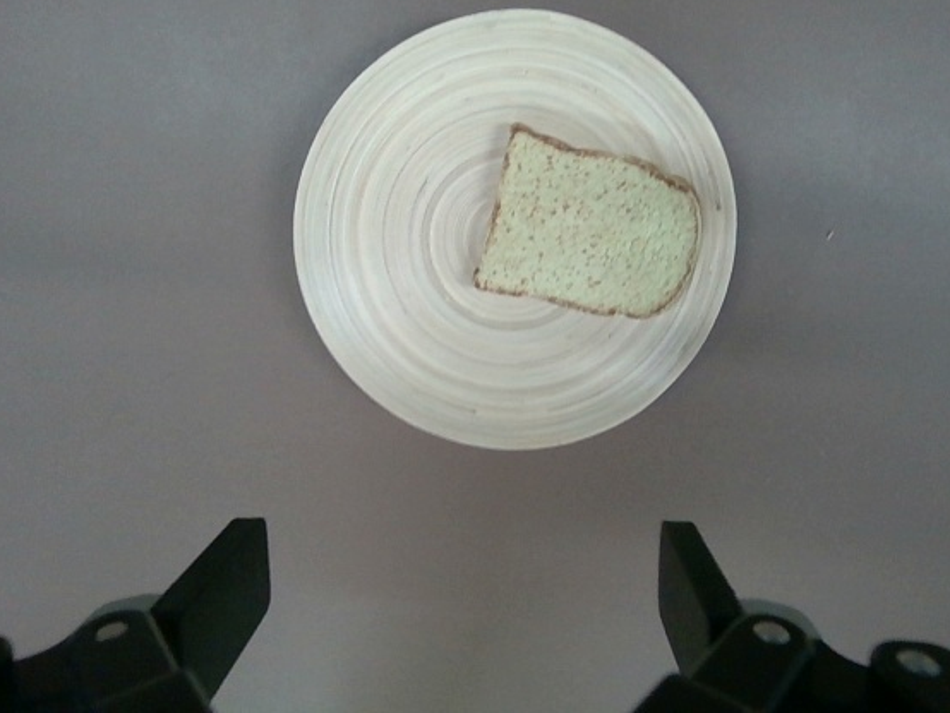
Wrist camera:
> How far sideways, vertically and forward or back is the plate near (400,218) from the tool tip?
66 millimeters left, 99 millimeters up, 320 millimeters forward
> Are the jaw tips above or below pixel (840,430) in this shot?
below
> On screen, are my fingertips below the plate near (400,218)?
yes
